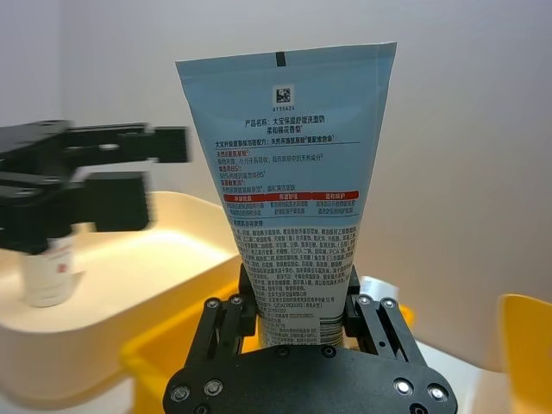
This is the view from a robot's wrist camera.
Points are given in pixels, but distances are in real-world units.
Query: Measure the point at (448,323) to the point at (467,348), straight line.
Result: Around 0.036 metres.
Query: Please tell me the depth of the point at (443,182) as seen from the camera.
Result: That's 0.392 metres.
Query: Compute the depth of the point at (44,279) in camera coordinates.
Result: I'd say 0.371 metres.
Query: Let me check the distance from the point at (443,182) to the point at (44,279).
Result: About 0.464 metres, straight-line.
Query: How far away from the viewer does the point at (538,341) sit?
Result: 0.340 metres.
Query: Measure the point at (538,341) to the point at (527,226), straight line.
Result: ~0.117 metres
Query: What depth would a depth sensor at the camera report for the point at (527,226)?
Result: Around 0.358 metres.
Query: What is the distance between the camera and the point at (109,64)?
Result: I'd say 0.640 metres.
